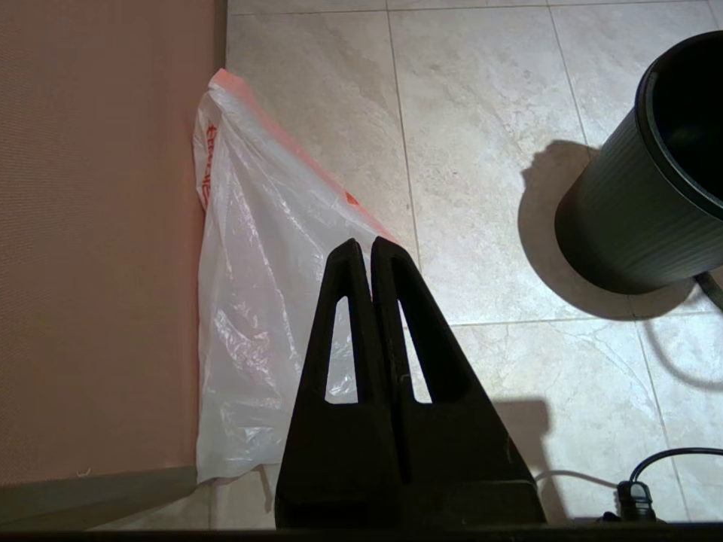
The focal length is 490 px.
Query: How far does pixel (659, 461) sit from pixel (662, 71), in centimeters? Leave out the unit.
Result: 49.1
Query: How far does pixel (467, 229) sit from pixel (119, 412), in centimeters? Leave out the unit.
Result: 58.7
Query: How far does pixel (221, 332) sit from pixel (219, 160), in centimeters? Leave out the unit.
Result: 17.6
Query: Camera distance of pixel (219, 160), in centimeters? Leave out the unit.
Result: 50.2
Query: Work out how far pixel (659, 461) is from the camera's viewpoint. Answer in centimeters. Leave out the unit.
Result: 68.7
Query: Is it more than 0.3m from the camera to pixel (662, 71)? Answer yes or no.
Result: Yes
